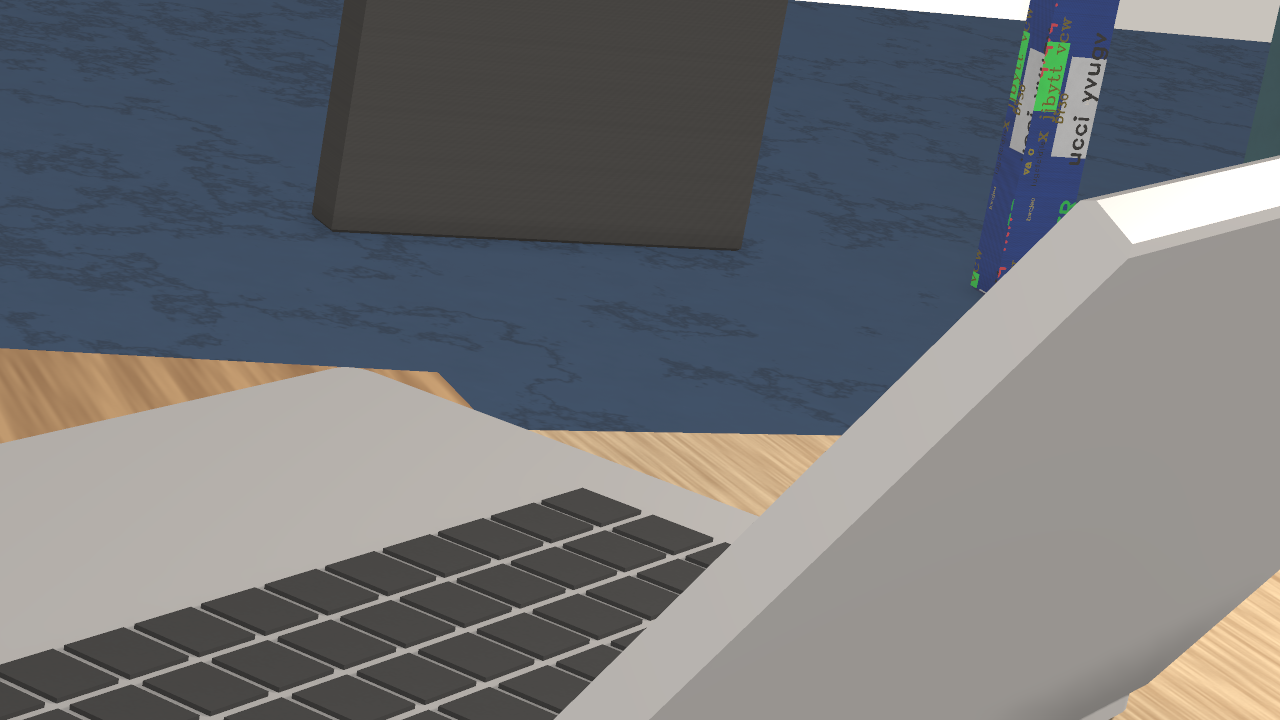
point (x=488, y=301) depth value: 12.0 ft
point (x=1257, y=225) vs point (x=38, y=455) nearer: point (x=1257, y=225)
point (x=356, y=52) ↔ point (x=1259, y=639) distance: 10.0 ft
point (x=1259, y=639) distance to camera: 2.5 ft
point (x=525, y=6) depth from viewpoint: 12.6 ft
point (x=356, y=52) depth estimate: 12.3 ft
